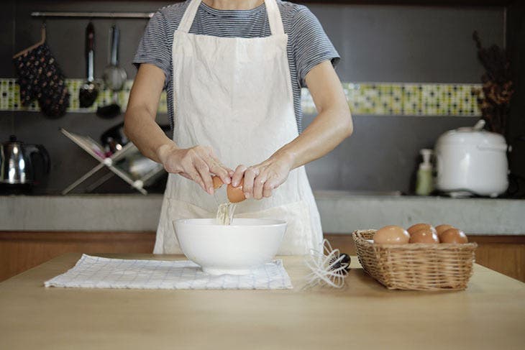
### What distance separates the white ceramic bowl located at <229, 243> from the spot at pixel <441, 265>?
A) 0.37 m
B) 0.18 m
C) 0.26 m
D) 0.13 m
A) 0.37 m

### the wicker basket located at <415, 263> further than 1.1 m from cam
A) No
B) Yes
B) Yes

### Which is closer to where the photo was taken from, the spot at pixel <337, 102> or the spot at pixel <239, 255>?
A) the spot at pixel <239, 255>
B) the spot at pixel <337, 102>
A) the spot at pixel <239, 255>

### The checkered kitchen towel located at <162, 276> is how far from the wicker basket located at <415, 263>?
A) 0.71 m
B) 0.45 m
B) 0.45 m

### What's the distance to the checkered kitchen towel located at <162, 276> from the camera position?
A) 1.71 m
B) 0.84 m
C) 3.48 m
A) 1.71 m

